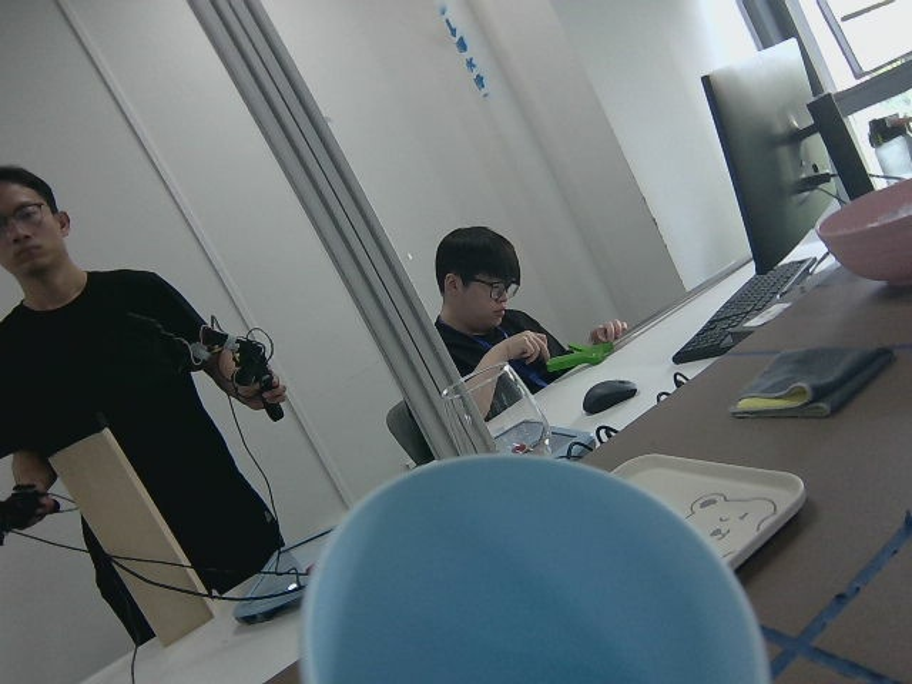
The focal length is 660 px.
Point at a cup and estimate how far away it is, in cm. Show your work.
Location: (489, 402)
Edges: (452, 432), (535, 404)
Size in pixels = √((535 − 452)² + (432 − 404)²) = 88 px
Actual size ≈ 7.3 cm
Depth = focal length × actual size / size in pixels = 660 × 7.3 / 88 = 54.8 cm
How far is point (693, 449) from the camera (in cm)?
69.5
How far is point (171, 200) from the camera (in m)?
2.406
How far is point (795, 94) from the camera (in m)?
1.255
